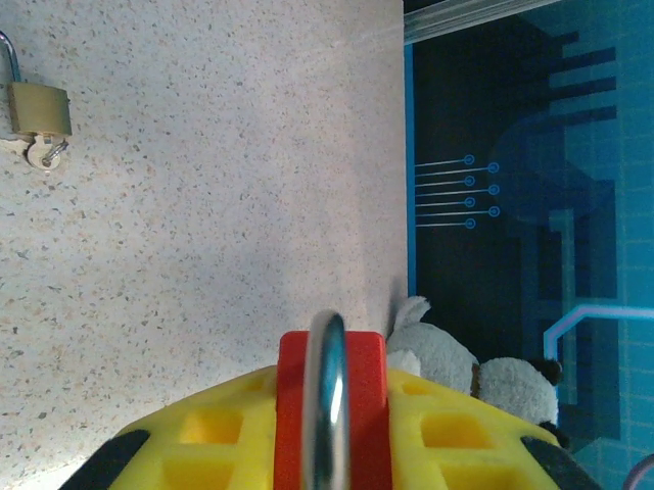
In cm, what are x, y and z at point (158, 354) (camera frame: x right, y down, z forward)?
(-11.3, 7.4, 26.6)

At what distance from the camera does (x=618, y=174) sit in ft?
1.88

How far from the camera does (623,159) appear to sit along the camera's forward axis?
57.0 centimetres

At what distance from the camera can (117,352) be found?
0.24m

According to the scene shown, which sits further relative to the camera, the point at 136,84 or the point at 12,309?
the point at 136,84

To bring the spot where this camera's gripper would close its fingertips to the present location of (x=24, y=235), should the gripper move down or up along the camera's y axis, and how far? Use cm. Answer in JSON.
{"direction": "up", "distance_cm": 3.9}

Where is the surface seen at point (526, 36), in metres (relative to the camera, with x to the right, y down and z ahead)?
(0.324, -0.337, 0.637)

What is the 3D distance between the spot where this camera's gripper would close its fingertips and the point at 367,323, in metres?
0.45

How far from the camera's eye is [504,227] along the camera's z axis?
2.149 feet

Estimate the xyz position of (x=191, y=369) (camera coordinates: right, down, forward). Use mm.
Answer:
(-99, 91, 289)

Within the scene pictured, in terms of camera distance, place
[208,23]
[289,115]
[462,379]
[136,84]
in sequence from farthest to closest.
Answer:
[462,379]
[289,115]
[208,23]
[136,84]

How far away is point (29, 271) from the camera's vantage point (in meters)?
0.20

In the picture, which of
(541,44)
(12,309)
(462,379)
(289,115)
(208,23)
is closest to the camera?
(12,309)

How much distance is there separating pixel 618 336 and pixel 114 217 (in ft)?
2.17

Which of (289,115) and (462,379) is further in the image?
(462,379)

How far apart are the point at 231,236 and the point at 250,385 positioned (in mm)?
256

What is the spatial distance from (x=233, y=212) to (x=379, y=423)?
0.913 feet

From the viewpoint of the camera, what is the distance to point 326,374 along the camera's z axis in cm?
6.5

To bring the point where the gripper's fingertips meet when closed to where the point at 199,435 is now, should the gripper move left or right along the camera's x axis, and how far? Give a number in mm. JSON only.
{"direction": "left", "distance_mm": 24}

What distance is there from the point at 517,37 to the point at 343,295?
52.2 cm

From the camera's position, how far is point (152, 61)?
0.27 m

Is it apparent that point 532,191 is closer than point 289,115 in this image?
No

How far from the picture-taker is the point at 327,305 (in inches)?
17.74

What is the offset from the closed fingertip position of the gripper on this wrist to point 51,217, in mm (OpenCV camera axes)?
(-150, -49, 120)

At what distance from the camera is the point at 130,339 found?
0.819ft

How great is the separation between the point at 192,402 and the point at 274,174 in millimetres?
318

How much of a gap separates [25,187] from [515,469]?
24.2 cm
